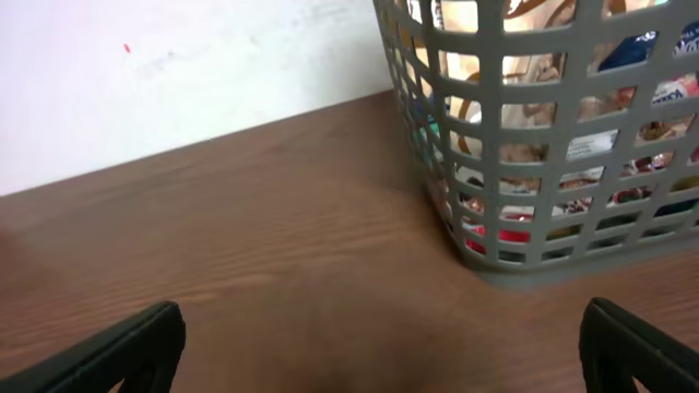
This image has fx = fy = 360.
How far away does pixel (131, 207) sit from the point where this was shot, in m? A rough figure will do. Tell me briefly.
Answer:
Looking through the camera, pixel (131, 207) is about 0.49 m away.
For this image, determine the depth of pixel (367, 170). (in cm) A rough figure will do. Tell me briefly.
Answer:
Seen from the camera, pixel (367, 170) lies at a depth of 45 cm.
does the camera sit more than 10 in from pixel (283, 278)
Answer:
Yep
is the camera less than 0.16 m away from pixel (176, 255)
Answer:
Nope
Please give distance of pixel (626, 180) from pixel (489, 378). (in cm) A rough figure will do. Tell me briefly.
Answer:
Straight-line distance, pixel (626, 180) to pixel (489, 378): 15 cm.
